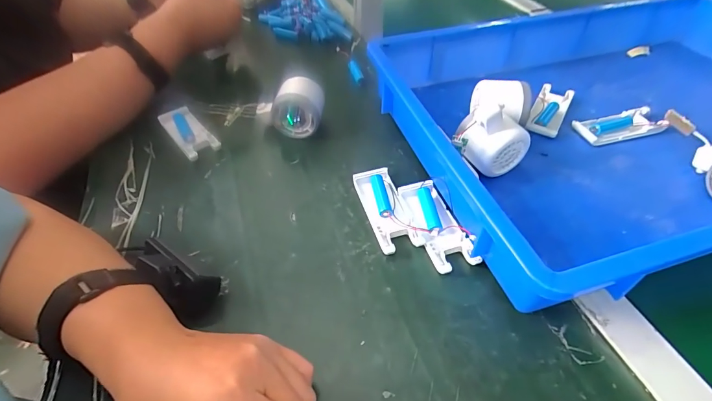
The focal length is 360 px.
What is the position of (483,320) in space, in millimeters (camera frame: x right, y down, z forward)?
(103, 97, 293)

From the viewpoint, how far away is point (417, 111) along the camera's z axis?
35.0cm

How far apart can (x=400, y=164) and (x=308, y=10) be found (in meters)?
0.395

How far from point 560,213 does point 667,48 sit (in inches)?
16.96

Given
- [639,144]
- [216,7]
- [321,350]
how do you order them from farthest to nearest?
[216,7]
[639,144]
[321,350]

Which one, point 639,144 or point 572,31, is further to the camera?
point 572,31

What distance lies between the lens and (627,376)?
0.263 meters

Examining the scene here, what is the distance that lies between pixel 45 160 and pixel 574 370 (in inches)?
22.49

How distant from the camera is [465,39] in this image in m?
0.474

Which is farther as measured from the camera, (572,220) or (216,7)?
(216,7)

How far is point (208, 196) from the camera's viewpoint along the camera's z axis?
0.394 m

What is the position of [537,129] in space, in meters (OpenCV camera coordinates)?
(0.214, -0.083, 0.426)

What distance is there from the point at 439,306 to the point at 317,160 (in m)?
0.213

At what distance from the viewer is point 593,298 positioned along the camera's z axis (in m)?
0.294

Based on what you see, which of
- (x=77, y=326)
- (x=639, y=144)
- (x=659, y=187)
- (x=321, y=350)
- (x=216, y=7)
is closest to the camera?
(x=77, y=326)

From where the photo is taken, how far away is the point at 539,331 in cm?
28.5

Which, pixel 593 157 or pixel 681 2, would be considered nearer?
pixel 593 157

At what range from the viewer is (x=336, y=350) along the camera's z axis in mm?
280

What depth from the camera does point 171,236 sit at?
1.168ft

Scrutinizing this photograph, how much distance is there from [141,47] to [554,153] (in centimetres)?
52.1

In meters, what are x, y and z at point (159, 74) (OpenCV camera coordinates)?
(-0.260, -0.167, 0.479)

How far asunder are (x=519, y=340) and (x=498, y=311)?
26mm

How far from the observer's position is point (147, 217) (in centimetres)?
37.2
